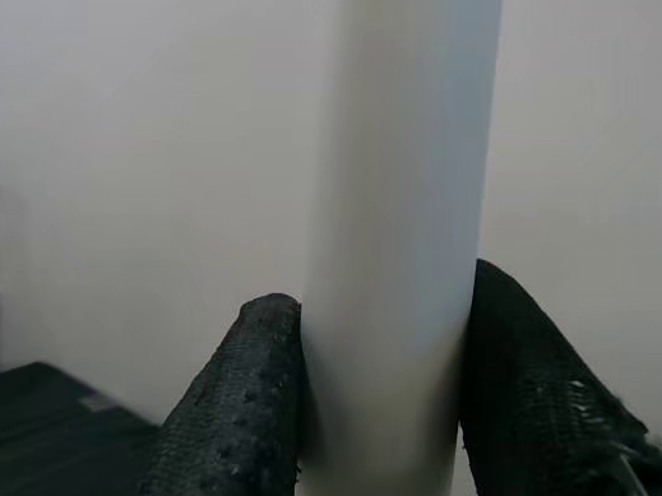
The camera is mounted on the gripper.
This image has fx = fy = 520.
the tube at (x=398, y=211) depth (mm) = 70
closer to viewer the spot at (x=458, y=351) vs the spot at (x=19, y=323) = spot at (x=458, y=351)
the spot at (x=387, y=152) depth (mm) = 70
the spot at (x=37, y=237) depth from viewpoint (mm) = 803
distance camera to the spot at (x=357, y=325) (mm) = 74
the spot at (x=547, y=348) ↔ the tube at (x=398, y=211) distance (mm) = 27
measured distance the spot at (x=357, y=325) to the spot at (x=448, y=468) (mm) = 30
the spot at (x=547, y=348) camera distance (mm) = 67
